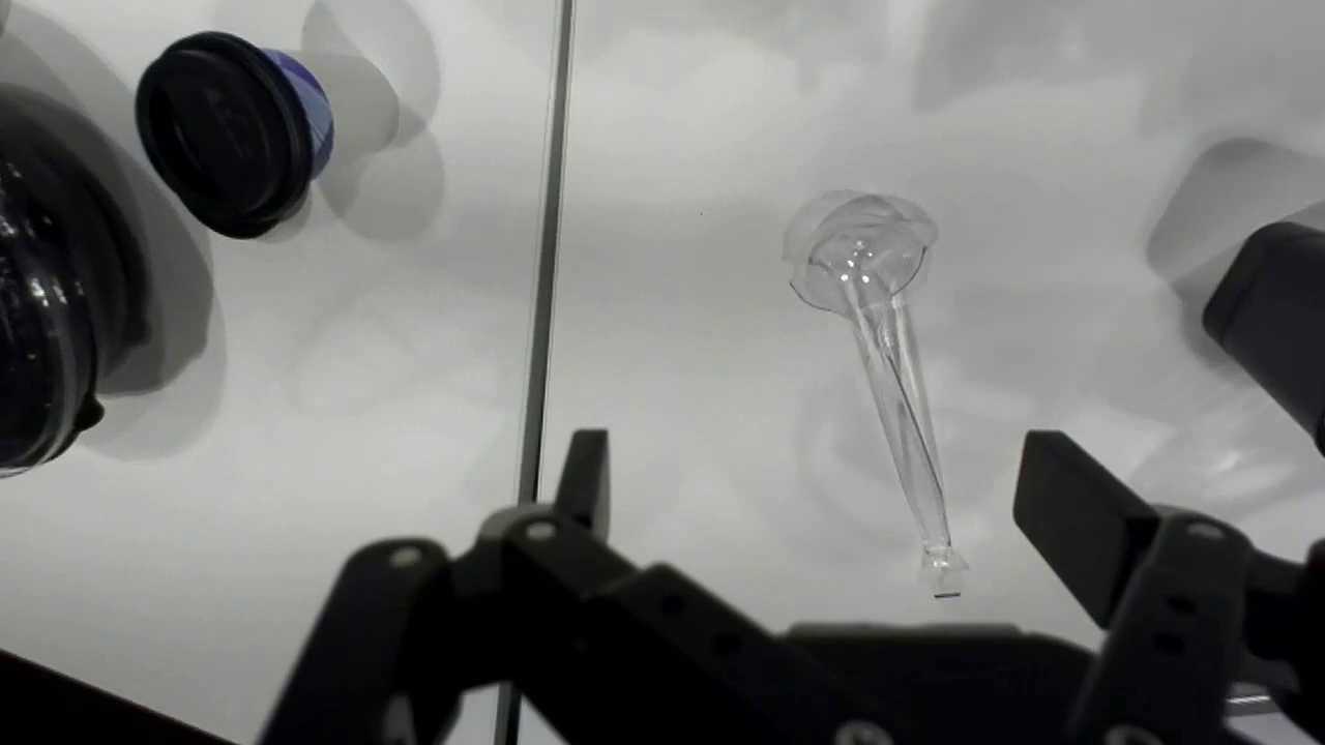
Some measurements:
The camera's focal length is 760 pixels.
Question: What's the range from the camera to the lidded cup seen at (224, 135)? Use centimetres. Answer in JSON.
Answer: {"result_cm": 31.8}

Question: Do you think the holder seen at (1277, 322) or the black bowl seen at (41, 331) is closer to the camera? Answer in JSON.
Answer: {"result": "holder"}

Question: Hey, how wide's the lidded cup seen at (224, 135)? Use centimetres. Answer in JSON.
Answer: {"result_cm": 7.9}

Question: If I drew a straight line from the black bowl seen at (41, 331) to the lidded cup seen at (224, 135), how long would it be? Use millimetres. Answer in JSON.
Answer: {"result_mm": 192}

